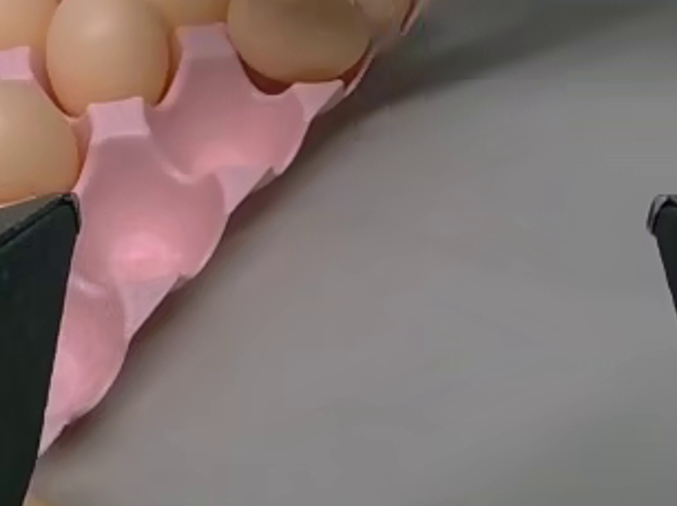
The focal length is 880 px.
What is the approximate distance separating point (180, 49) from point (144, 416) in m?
0.118

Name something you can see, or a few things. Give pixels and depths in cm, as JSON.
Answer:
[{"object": "unlabelled carton", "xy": [184, 144], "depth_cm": 27.3}]

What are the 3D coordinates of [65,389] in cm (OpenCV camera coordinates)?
(-7.0, 3.5, 22.2)

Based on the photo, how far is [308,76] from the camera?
279 mm

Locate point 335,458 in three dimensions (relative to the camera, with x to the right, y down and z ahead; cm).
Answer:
(-0.1, 5.3, 23.2)

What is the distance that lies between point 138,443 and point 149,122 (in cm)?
9.3

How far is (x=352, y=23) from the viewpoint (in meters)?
0.280

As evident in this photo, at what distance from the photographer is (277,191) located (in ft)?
0.958

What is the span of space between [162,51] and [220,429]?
12.0cm

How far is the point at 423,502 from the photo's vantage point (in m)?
0.226

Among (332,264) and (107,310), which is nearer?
(107,310)

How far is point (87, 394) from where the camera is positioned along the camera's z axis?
0.720 ft

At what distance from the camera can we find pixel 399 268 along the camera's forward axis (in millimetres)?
274

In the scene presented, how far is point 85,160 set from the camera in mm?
254

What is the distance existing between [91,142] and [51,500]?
99 mm

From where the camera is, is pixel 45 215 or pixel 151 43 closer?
pixel 45 215

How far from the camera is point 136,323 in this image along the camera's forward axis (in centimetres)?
22.1
